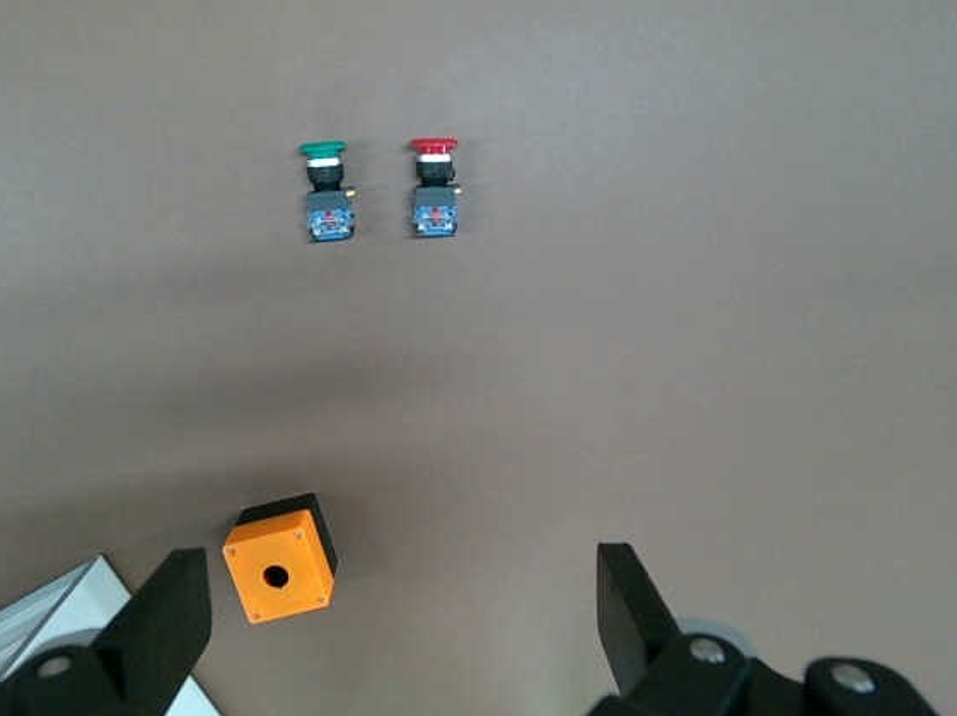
Align with the orange box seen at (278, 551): left or right? Format: JSON -> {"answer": "left"}
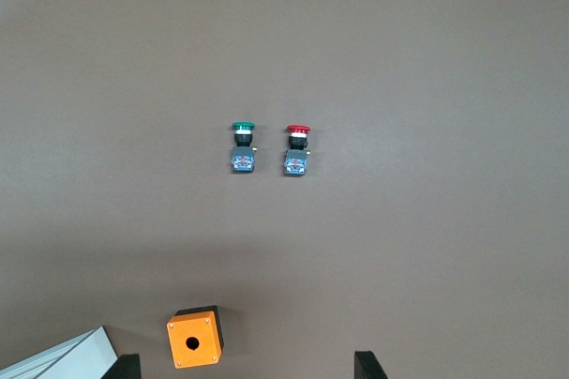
Align with the orange box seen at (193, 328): left or right? Format: JSON -> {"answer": "left"}
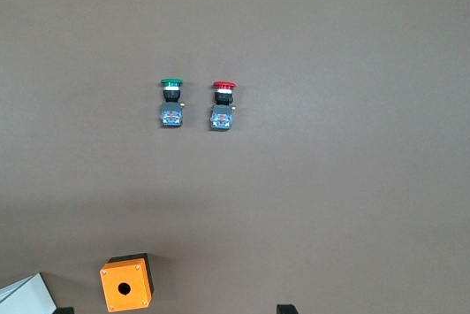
Align with the orange box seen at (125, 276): left or right? Format: JSON -> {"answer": "left"}
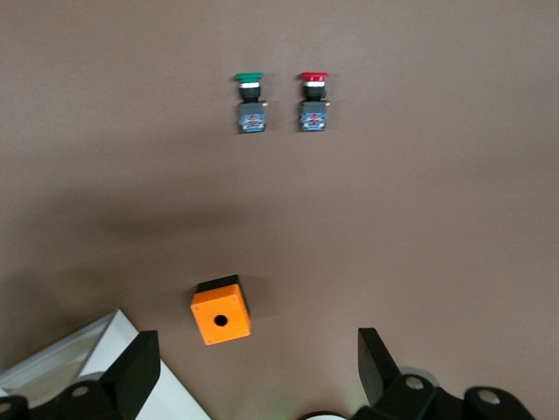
Align with the orange box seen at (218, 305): left or right? Format: JSON -> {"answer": "left"}
